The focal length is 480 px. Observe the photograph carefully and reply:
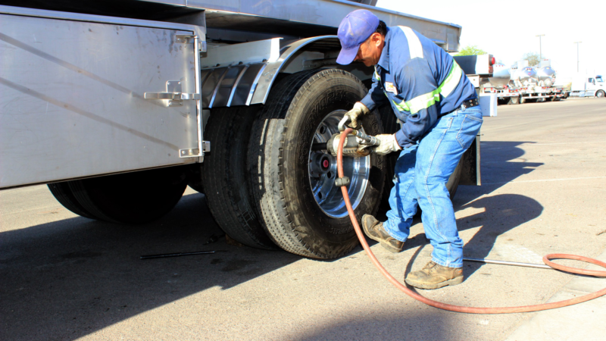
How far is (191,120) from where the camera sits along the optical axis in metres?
2.36

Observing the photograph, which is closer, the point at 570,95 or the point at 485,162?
the point at 485,162

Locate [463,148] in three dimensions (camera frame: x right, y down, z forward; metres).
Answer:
(1.00, -0.13, 2.96)

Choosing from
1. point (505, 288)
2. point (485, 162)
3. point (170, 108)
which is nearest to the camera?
point (170, 108)

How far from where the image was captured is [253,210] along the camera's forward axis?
120 inches

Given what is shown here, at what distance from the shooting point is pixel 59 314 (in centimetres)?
256

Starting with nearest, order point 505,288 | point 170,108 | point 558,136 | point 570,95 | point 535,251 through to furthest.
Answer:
point 170,108
point 505,288
point 535,251
point 558,136
point 570,95

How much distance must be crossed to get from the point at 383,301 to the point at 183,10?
1.88m

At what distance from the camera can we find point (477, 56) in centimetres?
471

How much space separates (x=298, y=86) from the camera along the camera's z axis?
2.95 m

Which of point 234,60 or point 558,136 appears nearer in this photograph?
point 234,60

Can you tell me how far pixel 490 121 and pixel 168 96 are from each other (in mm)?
16373

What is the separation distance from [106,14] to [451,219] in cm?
225

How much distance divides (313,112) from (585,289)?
6.11 ft

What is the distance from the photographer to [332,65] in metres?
3.50

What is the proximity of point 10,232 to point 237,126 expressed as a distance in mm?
2643

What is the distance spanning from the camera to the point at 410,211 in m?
3.34

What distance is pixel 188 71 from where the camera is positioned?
2322 mm

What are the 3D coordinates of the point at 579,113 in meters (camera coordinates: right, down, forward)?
(10.78, -2.23, 18.56)

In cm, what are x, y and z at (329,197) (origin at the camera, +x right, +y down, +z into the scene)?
(20, 20, 350)

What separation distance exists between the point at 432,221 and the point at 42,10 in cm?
229

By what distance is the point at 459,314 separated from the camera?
2465mm

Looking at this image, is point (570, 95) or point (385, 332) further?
point (570, 95)
